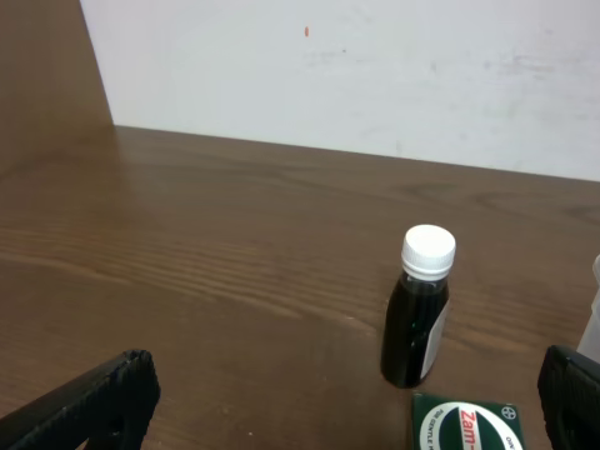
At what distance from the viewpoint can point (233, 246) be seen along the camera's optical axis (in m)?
0.417

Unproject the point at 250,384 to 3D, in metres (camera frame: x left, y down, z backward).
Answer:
(0.033, 0.109, -0.280)

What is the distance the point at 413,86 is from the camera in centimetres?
53.9

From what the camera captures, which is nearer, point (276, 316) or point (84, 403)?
point (84, 403)

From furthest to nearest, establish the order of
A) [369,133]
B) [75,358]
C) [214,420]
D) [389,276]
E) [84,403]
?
[369,133]
[389,276]
[75,358]
[214,420]
[84,403]

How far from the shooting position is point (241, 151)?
0.628 meters

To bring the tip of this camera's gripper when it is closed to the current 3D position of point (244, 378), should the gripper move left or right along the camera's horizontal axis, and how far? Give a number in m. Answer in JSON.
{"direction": "left", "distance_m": 0.046}

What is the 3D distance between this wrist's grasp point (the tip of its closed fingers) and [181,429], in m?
0.202

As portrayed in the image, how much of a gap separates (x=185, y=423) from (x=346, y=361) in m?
0.113

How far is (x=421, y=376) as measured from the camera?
26.6cm

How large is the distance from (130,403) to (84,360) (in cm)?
25.3

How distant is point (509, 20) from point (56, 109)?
64.3 centimetres

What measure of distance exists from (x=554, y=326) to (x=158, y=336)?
12.34 inches

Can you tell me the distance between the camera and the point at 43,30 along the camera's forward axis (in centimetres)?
60.2

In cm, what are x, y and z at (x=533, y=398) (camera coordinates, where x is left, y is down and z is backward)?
(-4.9, 3.7, -8.1)

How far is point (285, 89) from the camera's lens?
603mm

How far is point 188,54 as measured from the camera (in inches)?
24.74

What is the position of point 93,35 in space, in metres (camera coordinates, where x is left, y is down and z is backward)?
(0.323, -0.298, -0.669)

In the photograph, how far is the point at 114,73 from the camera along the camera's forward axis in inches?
27.16

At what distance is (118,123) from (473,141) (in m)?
0.592

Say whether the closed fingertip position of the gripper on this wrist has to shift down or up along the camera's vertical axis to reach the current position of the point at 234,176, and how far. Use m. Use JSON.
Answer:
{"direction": "up", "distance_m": 0.098}

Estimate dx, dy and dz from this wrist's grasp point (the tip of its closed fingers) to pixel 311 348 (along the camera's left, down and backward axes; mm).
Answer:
(-1, 58, -209)

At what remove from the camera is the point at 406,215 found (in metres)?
0.460

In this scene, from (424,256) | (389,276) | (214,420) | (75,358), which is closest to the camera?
(424,256)

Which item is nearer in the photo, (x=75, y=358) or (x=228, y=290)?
(x=75, y=358)

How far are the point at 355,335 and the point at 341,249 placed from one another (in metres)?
0.113

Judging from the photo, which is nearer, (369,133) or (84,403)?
(84,403)
